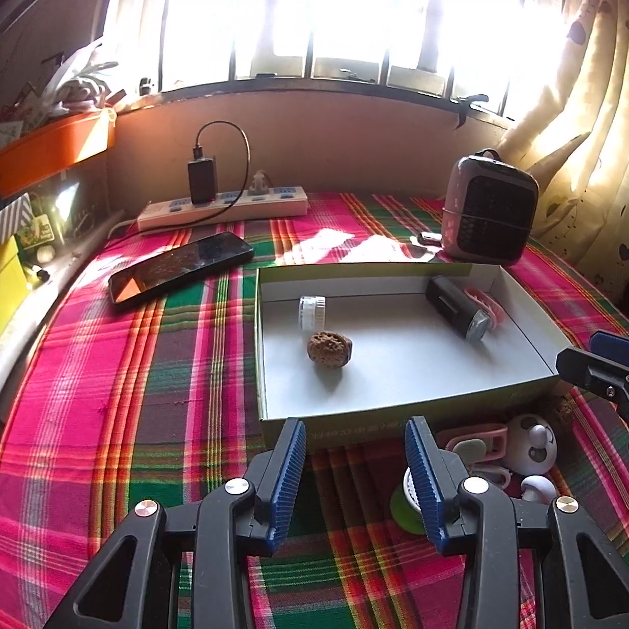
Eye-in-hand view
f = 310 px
Prompt: For a two-finger grasp, how wide is the walnut?
Response: 2.9 centimeters

Prompt: What is the distance between the camera and the black phone seen at (149, 279)?
Response: 26.0 centimeters

Prompt: Need depth of the walnut from the camera.
Response: 20.0 centimeters

